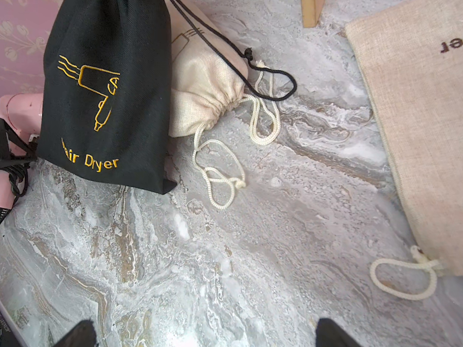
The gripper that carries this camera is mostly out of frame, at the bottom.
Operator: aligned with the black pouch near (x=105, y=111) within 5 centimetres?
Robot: No.
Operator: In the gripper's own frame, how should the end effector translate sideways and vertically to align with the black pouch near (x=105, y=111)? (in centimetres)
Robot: 10.7 centimetres to the left; 4.5 centimetres up.
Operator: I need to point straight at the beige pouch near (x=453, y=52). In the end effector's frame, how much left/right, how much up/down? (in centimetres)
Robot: 22.0 centimetres to the right; 9.7 centimetres up.
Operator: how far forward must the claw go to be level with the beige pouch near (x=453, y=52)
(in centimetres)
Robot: About 18.4 centimetres.
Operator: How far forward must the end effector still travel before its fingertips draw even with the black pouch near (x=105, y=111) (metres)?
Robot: About 0.215 metres.
